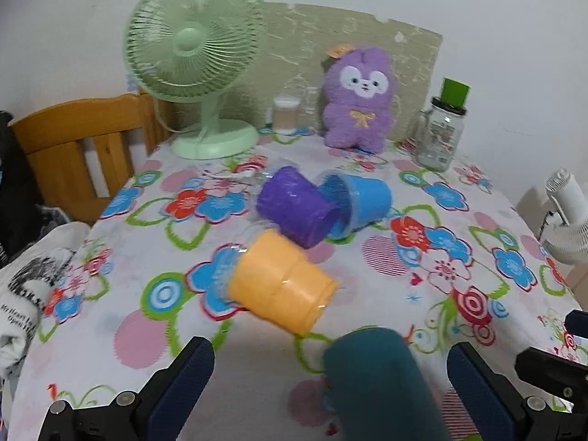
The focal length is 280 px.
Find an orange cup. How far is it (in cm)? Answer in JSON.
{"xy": [280, 287], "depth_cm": 19.7}
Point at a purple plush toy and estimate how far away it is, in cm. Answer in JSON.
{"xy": [362, 99], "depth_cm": 45.0}
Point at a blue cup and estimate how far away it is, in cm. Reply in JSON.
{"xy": [357, 202], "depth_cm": 28.5}
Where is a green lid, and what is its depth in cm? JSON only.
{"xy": [455, 94], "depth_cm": 40.8}
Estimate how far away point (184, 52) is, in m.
0.261
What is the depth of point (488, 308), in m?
0.276
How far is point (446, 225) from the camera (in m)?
0.380
